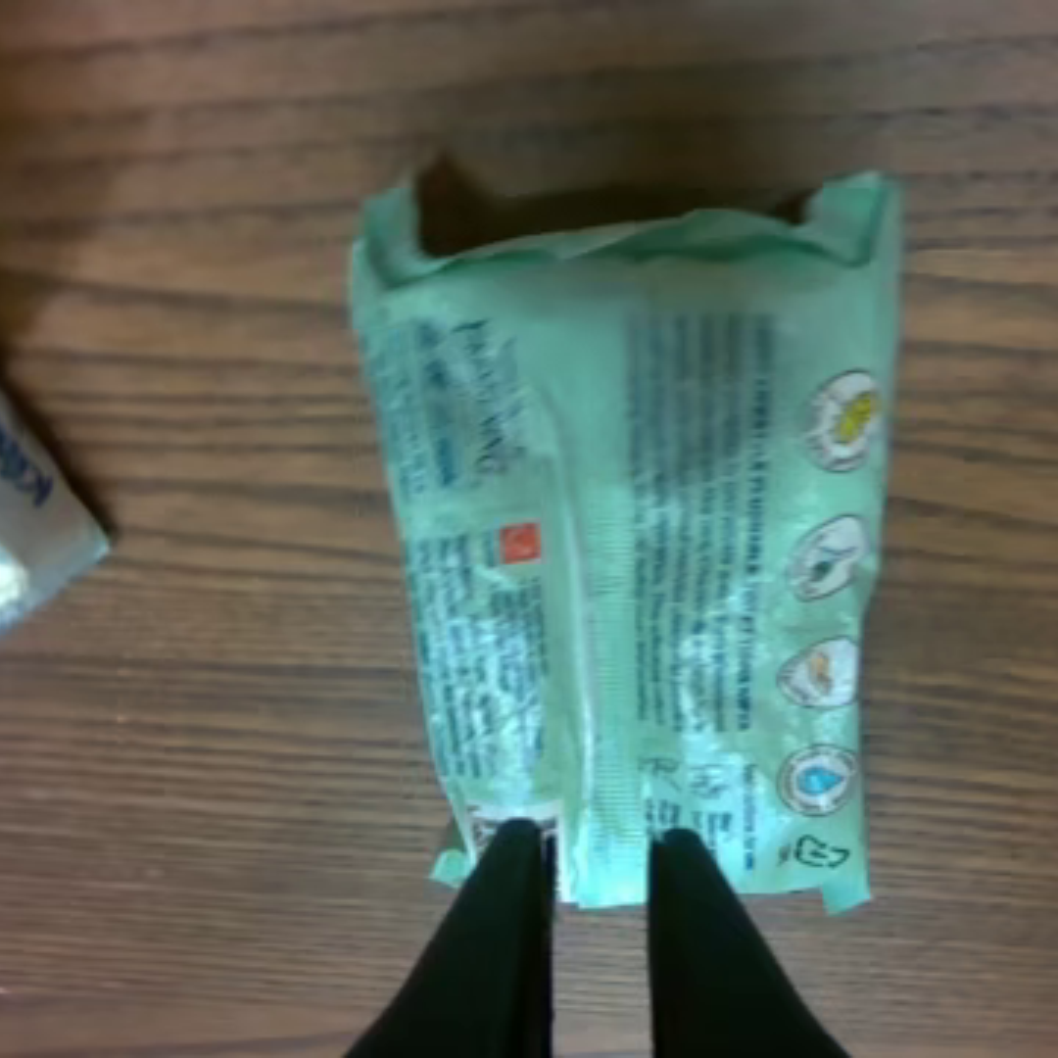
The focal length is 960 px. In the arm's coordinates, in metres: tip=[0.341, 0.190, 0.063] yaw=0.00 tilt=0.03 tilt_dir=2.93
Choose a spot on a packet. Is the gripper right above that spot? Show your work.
Packet: at (630, 371)
Spot straight below the gripper: (635, 655)
Offset right in the image ≈ -0.001 m
Offset up in the image ≈ 0.041 m
Image right, in the arm's axes = (cos(yaw), sin(yaw)) = (cos(0.00), sin(0.00)) = (1.000, 0.000)
Image up, in the arm's axes = (-sin(yaw), cos(yaw)) = (0.000, 1.000)
Move = offset right × image right + offset up × image up = -0.001 × (1.000, 0.000) + 0.041 × (0.000, 1.000) = (-0.001, 0.041) m
New position = tip + move = (0.341, 0.190) + (-0.001, 0.041) = (0.340, 0.231) m
Distance to move = √((-0.001)² + 0.041²) = 0.041 m
Lined up (within 0.02 m)? 0.041 ≥ 0.02, so no
